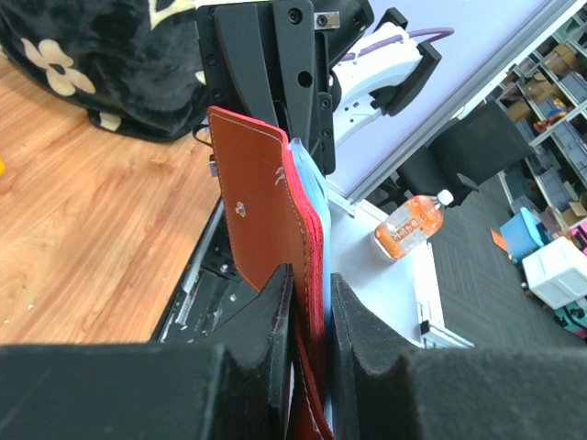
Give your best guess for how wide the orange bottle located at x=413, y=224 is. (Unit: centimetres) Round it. I'd estimate 9 centimetres.
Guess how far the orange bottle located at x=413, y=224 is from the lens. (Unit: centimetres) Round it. About 89 centimetres from the camera.
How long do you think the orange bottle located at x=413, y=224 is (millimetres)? Probably 203 millimetres.
